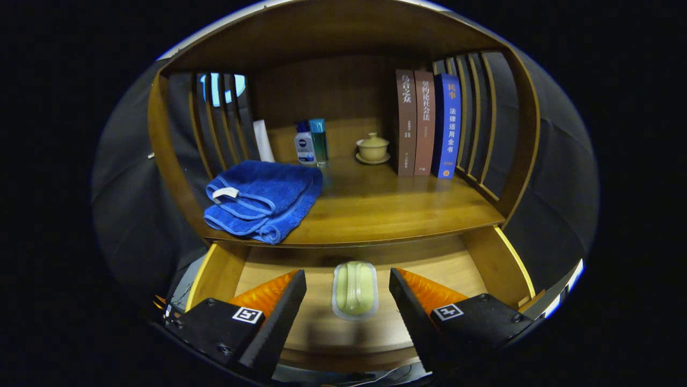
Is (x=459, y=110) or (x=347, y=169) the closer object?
(x=459, y=110)

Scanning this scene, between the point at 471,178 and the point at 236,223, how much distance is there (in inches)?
17.58

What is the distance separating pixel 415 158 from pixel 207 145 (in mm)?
427

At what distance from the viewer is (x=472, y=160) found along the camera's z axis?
0.30 metres

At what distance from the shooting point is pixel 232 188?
0.807ft

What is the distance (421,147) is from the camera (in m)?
0.32

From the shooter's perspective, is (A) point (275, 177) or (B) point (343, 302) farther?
(A) point (275, 177)

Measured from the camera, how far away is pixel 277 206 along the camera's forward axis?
0.23 meters

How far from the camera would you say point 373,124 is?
1.437ft

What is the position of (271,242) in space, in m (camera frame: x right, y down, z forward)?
(-0.097, 0.061, 0.204)

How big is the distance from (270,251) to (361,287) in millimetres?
225

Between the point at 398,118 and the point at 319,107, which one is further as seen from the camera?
the point at 319,107

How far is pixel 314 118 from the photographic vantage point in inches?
16.77

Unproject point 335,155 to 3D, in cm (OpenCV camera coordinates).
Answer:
(-3.5, -15.2, 50.0)

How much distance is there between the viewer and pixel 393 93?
0.30m

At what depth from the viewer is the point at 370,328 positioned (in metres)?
0.20

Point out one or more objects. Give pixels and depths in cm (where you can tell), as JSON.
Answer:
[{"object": "folded blue towel", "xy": [263, 199], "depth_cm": 22.7}, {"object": "clear wrapper", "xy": [355, 289]}, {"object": "saucer", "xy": [365, 161], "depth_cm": 41.9}, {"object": "white roll", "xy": [263, 141], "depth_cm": 38.1}, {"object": "wooden drawer", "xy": [485, 258], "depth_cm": 23.3}, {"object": "countertop", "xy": [386, 207], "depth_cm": 27.9}]

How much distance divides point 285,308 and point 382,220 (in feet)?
0.64
